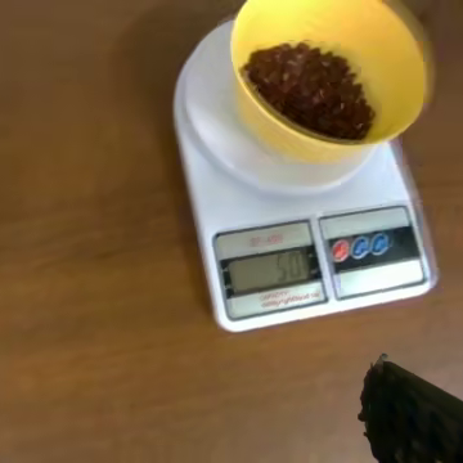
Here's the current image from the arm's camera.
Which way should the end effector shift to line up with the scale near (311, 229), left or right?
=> right
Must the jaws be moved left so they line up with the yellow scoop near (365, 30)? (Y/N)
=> N
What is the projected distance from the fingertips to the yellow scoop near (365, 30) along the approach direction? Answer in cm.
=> 23.2 cm
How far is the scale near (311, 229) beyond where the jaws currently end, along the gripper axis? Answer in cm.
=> 17.8 cm
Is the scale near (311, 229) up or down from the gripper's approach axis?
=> down
